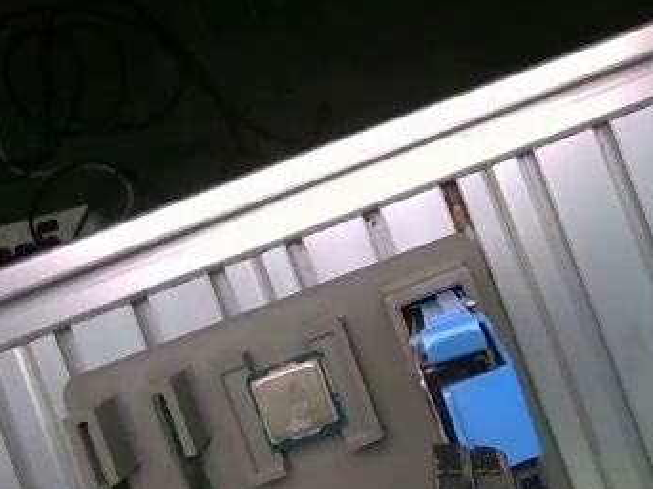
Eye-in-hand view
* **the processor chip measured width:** 3.4 cm
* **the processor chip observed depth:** 33.8 cm
